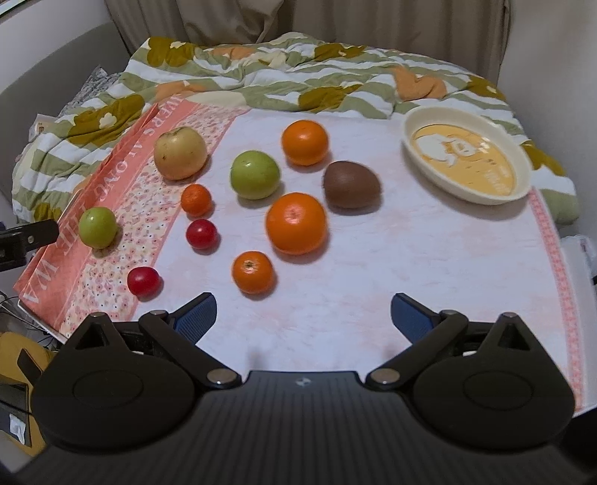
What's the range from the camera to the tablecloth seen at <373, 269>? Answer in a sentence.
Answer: Looking through the camera, the tablecloth seen at <373, 269> is about 0.251 m away.
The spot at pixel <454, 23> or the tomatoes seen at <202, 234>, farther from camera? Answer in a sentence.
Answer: Checking the spot at pixel <454, 23> against the tomatoes seen at <202, 234>, the farther from the camera turns out to be the spot at pixel <454, 23>.
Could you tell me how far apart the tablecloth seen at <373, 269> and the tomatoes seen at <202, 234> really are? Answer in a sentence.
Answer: The straight-line distance between the tablecloth seen at <373, 269> and the tomatoes seen at <202, 234> is 0.167 m.
